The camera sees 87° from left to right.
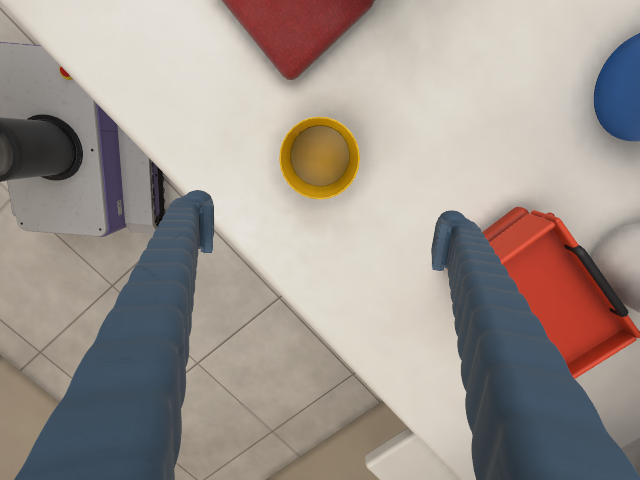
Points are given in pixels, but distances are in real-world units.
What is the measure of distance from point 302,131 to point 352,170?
3.95 inches

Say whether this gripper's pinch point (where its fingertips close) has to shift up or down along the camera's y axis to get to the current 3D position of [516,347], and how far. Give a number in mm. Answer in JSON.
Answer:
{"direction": "down", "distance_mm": 44}

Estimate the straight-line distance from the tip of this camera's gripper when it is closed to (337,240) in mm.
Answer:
222

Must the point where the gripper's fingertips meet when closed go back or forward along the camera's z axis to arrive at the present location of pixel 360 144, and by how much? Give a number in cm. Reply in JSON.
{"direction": "forward", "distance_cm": 18.2}

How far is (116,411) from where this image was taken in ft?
0.219

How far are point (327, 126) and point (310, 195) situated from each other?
117 mm

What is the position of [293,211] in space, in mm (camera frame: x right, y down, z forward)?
(-40, -43, 512)

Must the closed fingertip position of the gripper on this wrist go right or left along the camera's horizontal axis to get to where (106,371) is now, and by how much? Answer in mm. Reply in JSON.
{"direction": "left", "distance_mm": 53}

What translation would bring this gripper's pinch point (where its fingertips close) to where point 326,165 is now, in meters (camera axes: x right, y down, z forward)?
(0.005, -0.095, 0.186)

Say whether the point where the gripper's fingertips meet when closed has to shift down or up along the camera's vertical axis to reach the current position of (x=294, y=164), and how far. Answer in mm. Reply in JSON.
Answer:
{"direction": "up", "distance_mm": 97}

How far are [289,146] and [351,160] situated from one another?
0.086m

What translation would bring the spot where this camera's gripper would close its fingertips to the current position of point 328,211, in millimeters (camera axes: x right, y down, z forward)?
(9, -31, 209)

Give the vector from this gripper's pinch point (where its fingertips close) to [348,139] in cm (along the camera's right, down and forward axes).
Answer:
(3.3, -11.9, 14.1)

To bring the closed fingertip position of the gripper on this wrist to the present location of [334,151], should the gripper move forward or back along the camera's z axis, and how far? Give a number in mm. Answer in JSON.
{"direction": "forward", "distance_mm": 181}

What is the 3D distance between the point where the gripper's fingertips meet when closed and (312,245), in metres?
0.225

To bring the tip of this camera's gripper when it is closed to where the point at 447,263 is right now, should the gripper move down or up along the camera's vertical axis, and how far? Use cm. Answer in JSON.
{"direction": "down", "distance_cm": 3.0}

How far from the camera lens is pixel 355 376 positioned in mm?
1553

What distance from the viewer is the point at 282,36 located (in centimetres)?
42.3

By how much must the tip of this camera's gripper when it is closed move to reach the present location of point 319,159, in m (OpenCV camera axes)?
(-0.005, -0.103, 0.184)

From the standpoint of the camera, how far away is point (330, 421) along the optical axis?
63.88 inches
